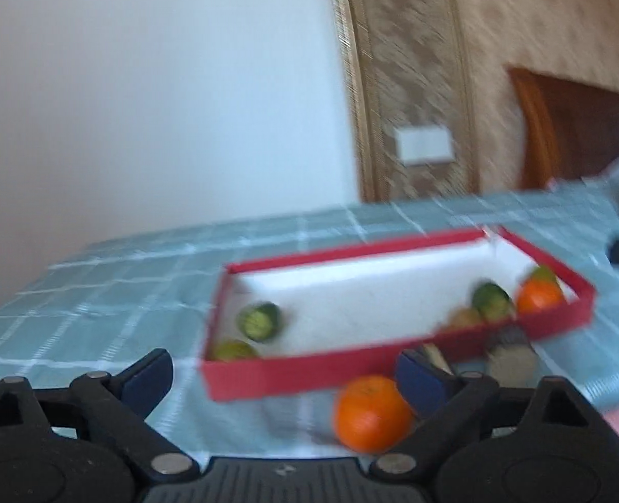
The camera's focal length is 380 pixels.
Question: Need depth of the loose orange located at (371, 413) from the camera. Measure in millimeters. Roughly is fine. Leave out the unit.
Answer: 177

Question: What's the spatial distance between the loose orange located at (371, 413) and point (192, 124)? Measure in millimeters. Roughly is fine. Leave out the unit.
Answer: 861

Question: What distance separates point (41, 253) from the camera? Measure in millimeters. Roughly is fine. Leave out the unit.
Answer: 822

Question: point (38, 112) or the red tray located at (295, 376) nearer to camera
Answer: red tray located at (295, 376)

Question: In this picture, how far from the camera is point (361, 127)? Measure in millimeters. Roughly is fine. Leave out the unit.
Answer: 906

